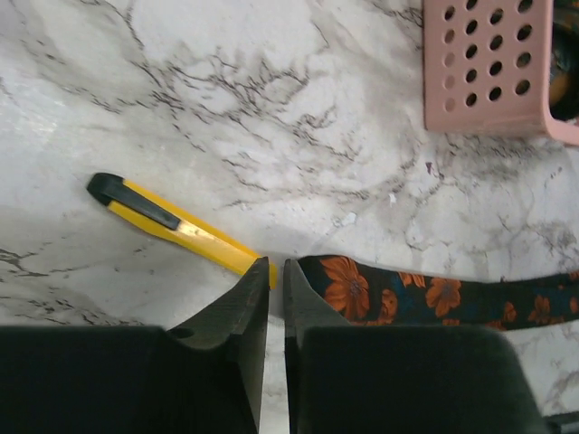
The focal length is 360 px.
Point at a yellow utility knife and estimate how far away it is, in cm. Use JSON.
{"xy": [146, 210], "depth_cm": 15.0}
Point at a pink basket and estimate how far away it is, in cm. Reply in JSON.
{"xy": [487, 47], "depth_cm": 21.3}
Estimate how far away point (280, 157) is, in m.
0.20
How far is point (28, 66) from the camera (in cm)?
13.5
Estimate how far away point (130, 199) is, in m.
0.15
